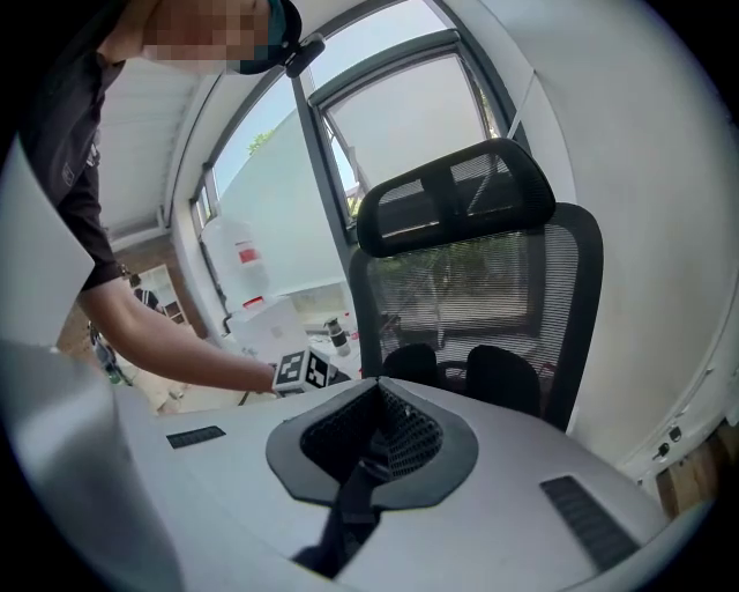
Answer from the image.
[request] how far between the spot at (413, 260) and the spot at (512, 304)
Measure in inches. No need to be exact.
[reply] 8
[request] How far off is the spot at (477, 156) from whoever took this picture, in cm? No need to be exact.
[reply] 22
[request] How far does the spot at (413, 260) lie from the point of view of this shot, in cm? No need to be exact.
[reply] 35
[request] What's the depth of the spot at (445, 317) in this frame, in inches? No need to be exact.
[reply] 13
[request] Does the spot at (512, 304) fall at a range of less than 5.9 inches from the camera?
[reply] No.
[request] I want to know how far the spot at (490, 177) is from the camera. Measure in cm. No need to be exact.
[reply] 22
